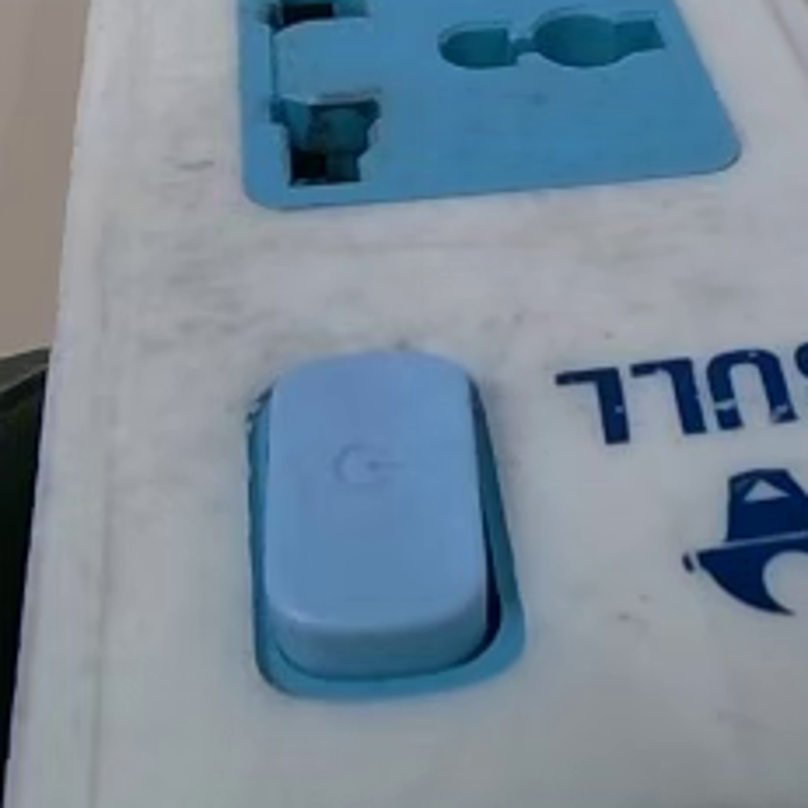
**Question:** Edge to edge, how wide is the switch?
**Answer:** 1.0 cm

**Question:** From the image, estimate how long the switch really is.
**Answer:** 1.6 cm

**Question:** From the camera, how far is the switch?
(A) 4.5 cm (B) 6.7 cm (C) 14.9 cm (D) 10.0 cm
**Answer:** (B) 6.7 cm

